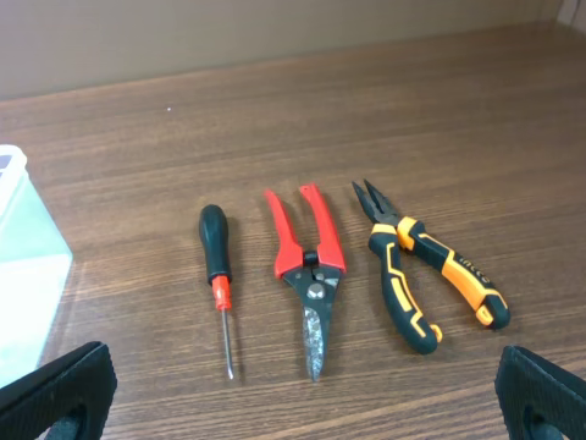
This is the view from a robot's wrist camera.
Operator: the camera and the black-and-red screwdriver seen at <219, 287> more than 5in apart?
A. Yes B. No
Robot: A.
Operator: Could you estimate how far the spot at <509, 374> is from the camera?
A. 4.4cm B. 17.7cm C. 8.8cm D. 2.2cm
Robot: C.
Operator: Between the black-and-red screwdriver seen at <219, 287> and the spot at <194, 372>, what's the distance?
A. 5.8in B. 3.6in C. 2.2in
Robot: C.
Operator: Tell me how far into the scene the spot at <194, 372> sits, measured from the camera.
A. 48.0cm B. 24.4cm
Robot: B.
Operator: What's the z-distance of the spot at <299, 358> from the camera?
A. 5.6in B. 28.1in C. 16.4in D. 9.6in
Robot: D.
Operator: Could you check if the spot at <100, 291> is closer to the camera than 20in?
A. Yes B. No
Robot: A.
